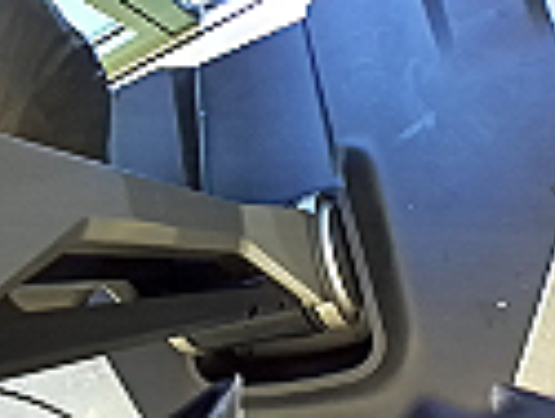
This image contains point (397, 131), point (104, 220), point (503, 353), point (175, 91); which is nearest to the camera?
point (104, 220)

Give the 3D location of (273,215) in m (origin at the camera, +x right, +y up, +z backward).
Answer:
(-0.003, -0.005, -0.287)

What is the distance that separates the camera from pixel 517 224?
1.103 feet

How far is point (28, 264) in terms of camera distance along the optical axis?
0.14 m

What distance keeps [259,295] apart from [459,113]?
25.8 cm

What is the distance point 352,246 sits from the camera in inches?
13.84

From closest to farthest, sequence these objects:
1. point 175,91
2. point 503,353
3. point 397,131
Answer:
point 503,353 → point 397,131 → point 175,91

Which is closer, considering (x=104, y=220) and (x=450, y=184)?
(x=104, y=220)

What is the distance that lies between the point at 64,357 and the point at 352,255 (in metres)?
0.24

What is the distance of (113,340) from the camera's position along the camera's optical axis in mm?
172

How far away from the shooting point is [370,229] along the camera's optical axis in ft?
1.26

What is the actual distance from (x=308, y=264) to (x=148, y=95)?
37.9 cm

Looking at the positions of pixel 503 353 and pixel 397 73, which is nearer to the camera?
pixel 503 353

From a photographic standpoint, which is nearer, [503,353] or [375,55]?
[503,353]

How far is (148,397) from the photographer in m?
0.50

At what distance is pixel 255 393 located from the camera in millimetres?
387

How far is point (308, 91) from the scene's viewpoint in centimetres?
45.8

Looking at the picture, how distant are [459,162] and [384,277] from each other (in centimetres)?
13.0

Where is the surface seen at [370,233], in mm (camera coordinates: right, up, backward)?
(91, -24, -385)

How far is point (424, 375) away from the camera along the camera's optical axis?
34.8 centimetres

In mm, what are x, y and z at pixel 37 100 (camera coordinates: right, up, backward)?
(-168, 77, -300)

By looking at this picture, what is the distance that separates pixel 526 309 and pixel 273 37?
16.02 inches
